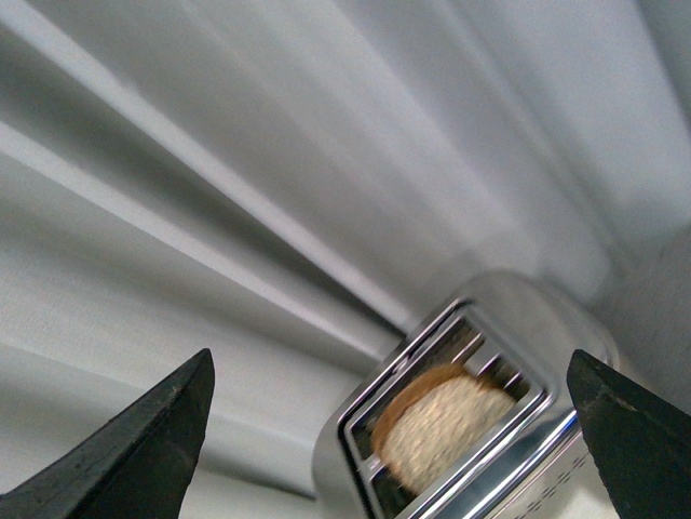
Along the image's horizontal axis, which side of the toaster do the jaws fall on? left
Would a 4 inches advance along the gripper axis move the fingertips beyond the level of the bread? no
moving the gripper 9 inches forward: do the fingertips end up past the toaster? yes
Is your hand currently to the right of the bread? no
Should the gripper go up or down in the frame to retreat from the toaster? up
